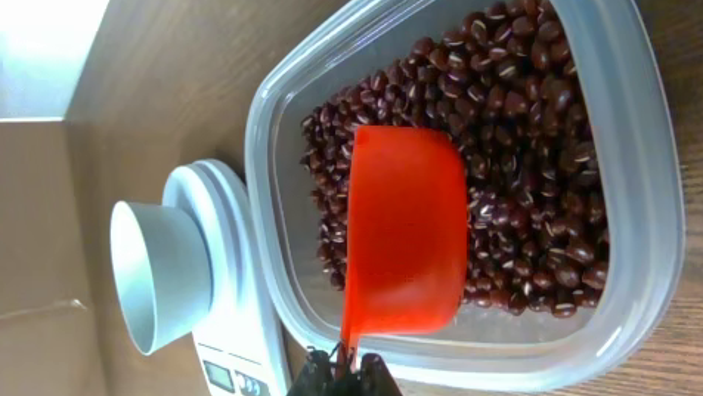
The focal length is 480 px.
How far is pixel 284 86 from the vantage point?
0.625ft

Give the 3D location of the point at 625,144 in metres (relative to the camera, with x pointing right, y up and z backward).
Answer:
(0.054, 0.011, -0.093)

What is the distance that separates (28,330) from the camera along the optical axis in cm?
100.1

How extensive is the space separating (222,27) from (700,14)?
13.44 inches

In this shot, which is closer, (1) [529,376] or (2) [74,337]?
(1) [529,376]

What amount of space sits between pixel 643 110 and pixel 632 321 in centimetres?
4.3

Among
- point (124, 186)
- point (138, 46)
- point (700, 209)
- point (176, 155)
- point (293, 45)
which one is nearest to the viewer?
point (700, 209)

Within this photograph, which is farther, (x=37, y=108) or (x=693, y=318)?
(x=37, y=108)

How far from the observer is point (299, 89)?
7.61 inches

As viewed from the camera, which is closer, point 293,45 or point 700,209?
point 700,209

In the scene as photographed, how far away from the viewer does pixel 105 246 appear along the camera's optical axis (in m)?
0.870

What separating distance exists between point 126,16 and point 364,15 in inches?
22.57

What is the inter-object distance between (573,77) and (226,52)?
0.324 m

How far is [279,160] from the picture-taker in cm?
21.5

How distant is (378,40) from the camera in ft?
0.530

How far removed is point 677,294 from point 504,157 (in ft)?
0.242

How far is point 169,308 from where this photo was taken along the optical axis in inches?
13.19

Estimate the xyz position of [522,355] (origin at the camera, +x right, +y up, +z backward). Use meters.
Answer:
(0.045, -0.041, -0.125)

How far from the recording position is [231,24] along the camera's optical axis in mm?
383

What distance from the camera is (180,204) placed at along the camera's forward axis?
0.398 meters

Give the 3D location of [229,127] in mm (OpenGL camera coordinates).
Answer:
(-103, 59, -405)

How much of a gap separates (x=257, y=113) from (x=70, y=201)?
41.98 inches

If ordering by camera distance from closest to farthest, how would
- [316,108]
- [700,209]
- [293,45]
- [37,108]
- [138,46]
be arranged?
1. [700,209]
2. [316,108]
3. [293,45]
4. [138,46]
5. [37,108]
